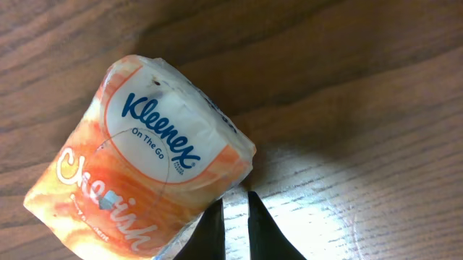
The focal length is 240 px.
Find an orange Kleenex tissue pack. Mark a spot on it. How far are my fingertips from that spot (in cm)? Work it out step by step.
Where the fingertips would meet: pixel (228, 215), depth ~ 9.5 cm
Orange Kleenex tissue pack: pixel (156, 154), depth ~ 7.0 cm
Forward = object depth - fingertip depth = 7.0 - 9.5 = -2.5 cm
Right of the fingertips ~ -2.1 cm
Down from the fingertips ~ -2.7 cm
Total distance = sqrt(forward**2 + right**2 + down**2) = sqrt((-2.5)**2 + (-2.1)**2 + (-2.7)**2) = 4.2 cm
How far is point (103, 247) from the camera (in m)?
0.079
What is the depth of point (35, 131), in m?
0.107
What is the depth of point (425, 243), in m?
0.100
